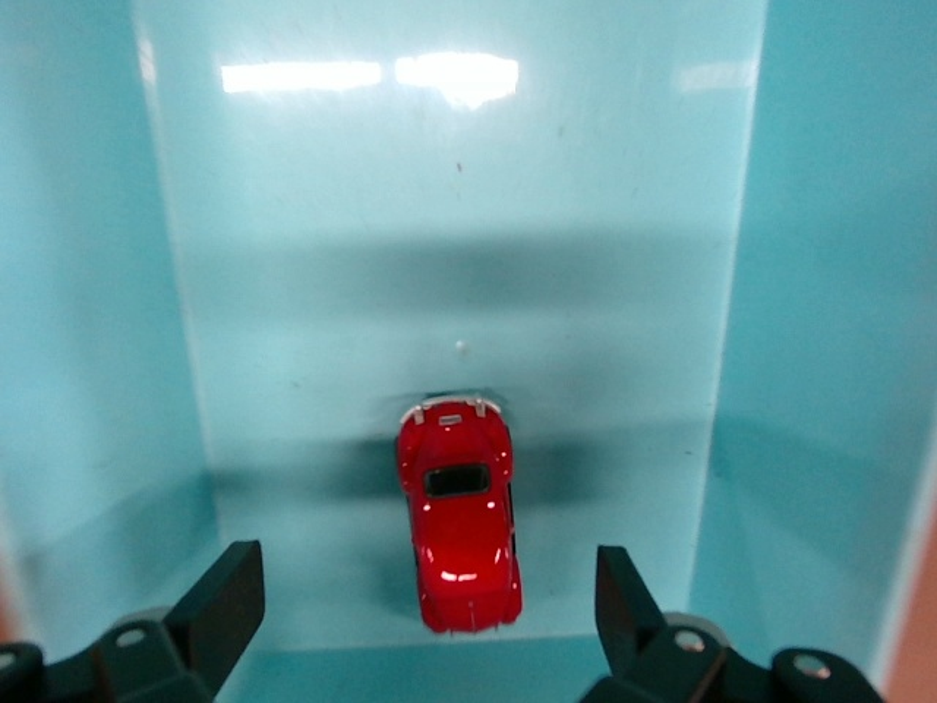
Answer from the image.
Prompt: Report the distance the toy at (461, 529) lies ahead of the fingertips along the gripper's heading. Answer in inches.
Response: 1.7 in

